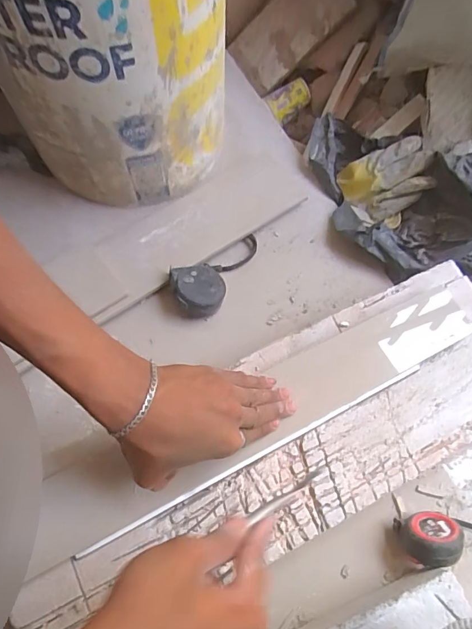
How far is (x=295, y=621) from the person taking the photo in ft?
1.37

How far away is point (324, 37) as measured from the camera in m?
0.81

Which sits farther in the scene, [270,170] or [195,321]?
[270,170]

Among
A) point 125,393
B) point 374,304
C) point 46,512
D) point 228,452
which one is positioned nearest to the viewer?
point 125,393

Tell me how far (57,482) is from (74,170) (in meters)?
0.39

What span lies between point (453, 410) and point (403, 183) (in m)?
0.36

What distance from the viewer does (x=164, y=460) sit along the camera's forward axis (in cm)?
34.4

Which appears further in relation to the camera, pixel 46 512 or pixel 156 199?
pixel 156 199

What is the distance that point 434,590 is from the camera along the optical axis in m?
0.37

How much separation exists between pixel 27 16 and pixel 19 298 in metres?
0.29

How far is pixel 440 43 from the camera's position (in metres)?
0.67

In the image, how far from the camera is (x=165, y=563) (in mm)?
238

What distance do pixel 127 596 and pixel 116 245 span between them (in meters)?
0.47

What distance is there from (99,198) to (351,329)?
0.39 m

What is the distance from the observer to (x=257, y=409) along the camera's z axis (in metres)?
0.42

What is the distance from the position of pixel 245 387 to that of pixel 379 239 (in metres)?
0.32

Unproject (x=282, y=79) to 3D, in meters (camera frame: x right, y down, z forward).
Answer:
(0.084, -0.381, 0.840)

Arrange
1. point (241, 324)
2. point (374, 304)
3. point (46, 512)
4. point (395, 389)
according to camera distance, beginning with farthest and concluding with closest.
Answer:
point (241, 324)
point (374, 304)
point (395, 389)
point (46, 512)

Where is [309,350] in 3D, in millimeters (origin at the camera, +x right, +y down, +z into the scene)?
(83, 45, 488)

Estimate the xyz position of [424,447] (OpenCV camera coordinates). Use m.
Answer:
(0.201, 0.143, 0.439)

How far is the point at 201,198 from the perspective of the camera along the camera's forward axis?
65.4cm

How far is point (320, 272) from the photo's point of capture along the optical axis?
2.055ft

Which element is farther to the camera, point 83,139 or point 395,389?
point 83,139
